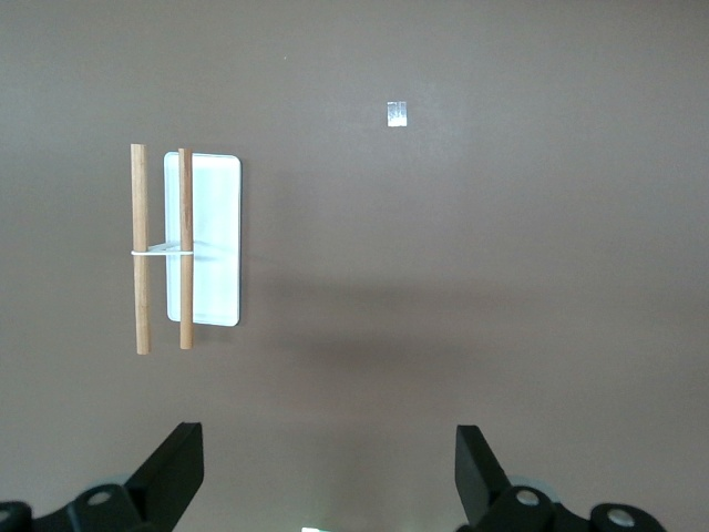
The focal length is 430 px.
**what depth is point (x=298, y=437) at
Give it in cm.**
approximately 64.2 cm

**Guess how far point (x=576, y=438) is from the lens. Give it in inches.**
approximately 23.7 in

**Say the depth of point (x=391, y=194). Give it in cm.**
approximately 56.3 cm

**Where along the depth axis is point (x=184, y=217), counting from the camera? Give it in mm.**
approximately 490 mm

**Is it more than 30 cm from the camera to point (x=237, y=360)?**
yes

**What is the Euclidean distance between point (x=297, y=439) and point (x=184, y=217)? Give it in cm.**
approximately 36.5 cm

